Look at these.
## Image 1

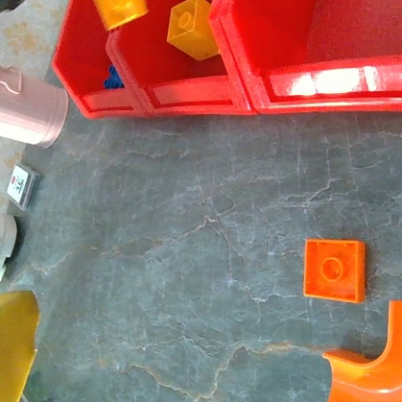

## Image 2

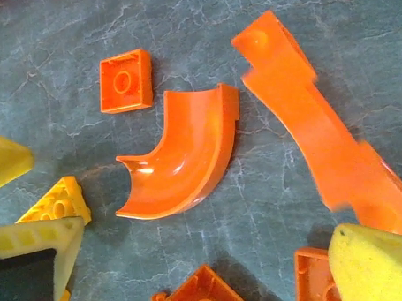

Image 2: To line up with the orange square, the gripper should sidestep left.
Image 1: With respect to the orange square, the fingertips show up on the left side of the frame.
